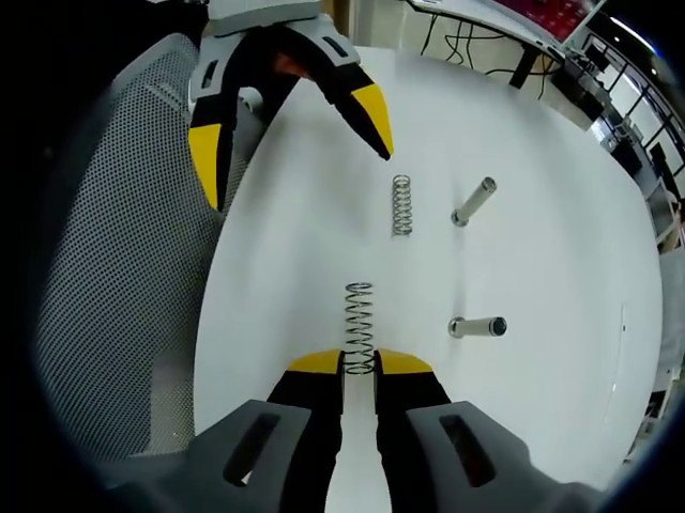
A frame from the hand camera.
### Say which is nearer to the lens: the spring at [360, 315] or the point at [463, 111].
the spring at [360, 315]

### Can you tell how far the point at [185, 111] is from the camera?
14.7 centimetres

### Could you work out the distance between the spring at [360, 315] and the point at [225, 292]?
11.2 centimetres

